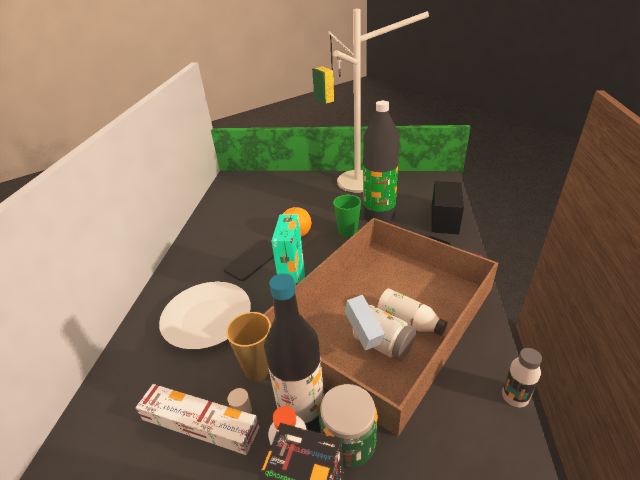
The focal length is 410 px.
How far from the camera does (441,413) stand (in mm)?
671

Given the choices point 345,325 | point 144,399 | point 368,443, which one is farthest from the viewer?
point 345,325

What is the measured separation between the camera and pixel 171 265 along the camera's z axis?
3.336 feet

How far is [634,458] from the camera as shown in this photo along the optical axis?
93.8 cm

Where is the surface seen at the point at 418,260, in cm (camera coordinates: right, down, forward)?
(23.2, 4.8, 97.0)

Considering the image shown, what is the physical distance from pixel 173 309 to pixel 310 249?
35.1 cm

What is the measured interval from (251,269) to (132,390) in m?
0.354

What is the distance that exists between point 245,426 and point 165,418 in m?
0.133

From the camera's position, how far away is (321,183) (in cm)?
129.8

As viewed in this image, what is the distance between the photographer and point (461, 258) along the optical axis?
88.8 cm

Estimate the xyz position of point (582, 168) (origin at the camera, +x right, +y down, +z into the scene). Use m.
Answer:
(0.767, -0.209, 1.203)

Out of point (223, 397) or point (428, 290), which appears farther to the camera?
point (428, 290)

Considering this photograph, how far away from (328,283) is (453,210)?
14.26 inches

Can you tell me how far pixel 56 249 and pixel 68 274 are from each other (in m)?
0.053

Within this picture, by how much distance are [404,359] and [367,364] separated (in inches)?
2.71

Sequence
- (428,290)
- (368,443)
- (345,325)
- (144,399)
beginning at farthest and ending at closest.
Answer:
(428,290) → (345,325) → (144,399) → (368,443)

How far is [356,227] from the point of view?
3.457 feet

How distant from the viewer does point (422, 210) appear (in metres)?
1.143

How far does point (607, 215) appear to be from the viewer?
106.9 cm

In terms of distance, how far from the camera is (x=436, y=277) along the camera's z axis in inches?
36.29

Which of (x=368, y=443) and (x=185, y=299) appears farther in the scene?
(x=185, y=299)

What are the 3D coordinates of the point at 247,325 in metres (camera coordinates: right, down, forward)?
(-0.129, 0.153, 0.735)

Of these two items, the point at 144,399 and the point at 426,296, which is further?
the point at 426,296
